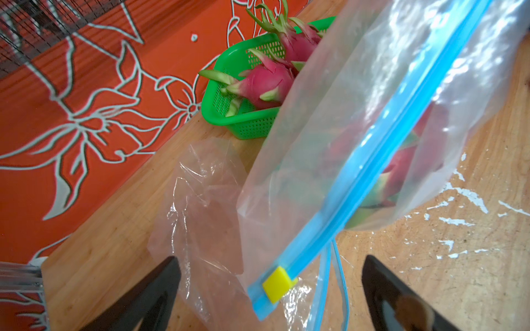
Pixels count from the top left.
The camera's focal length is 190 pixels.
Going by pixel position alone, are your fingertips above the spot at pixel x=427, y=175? No
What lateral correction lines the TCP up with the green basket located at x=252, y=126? Left by 30 mm
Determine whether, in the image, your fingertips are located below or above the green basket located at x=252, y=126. Below
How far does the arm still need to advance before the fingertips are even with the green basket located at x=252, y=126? 302 mm
